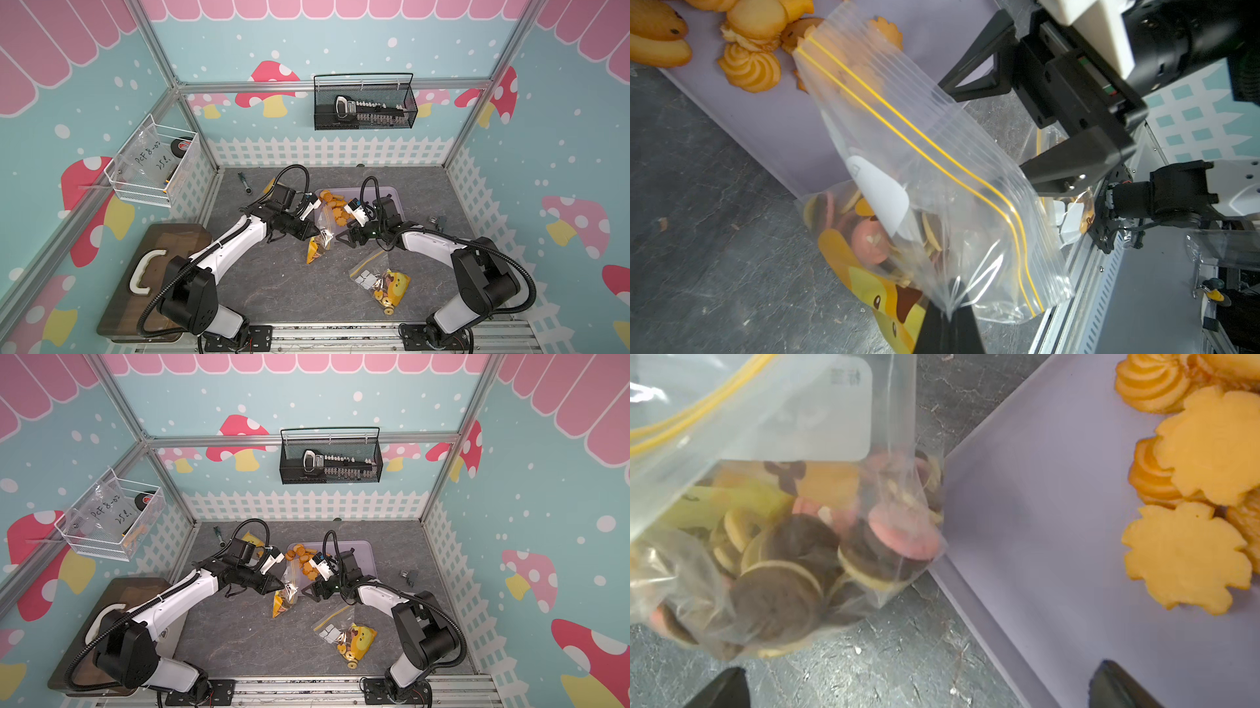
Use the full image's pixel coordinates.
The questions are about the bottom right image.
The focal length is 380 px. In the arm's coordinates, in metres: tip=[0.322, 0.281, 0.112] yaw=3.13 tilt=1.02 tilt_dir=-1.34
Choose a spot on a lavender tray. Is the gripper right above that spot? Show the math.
Lavender tray: at (1025, 563)
Spot straight below the gripper: (994, 704)
Gap right in the image ≈ 0.022 m
Gap up in the image ≈ 0.059 m
Image right, in the arm's axes = (cos(yaw), sin(yaw)) = (cos(3.13), sin(3.13)) = (-1.000, 0.012)
Image up, in the arm's axes = (-sin(yaw), cos(yaw)) = (-0.012, -1.000)
Move = gap right × image right + gap up × image up = 0.022 × (-1.000, 0.012) + 0.059 × (-0.012, -1.000) = (-0.023, -0.059) m
Goal = tip + move = (0.322, 0.281) + (-0.023, -0.059) = (0.299, 0.222) m
Distance to move = √((-0.023)² + (-0.059)²) = 0.063 m
Lined up (within 0.02 m)? 0.063 ≥ 0.02, so no
